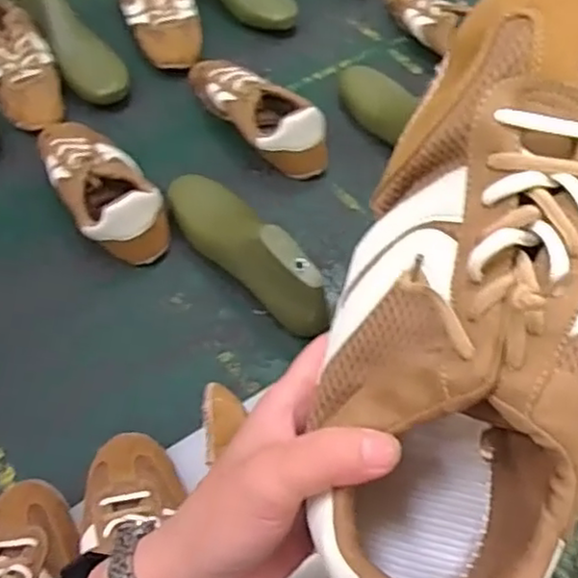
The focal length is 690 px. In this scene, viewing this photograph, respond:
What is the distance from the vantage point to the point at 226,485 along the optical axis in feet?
0.83

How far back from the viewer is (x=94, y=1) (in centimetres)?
107.9

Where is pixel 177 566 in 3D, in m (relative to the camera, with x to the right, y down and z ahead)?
(-0.044, 0.109, 0.260)

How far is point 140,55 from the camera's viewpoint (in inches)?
41.68

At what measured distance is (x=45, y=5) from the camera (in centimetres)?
104.9

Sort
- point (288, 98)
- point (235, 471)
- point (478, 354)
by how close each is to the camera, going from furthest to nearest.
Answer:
point (288, 98) > point (235, 471) > point (478, 354)

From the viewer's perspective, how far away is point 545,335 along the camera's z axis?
235 mm

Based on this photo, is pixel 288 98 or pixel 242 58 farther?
pixel 242 58

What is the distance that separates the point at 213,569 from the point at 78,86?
2.898ft

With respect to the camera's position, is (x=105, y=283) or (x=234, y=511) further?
(x=105, y=283)

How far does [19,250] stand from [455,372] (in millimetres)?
752

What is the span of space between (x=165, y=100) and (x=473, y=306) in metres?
0.87

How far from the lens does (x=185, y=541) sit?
0.26m

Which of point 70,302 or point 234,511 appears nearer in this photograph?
point 234,511

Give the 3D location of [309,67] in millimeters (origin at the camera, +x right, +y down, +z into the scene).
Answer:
(32, -360, 1158)

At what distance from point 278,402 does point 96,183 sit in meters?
0.63

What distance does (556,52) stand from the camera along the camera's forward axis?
266mm

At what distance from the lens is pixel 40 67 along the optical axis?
3.271ft

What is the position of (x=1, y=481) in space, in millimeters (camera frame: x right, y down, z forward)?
(-286, 191, 663)

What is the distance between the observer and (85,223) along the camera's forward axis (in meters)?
0.82

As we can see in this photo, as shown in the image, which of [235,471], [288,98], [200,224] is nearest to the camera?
[235,471]

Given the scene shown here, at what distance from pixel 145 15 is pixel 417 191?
0.93 meters

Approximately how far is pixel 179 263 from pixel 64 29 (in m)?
0.44
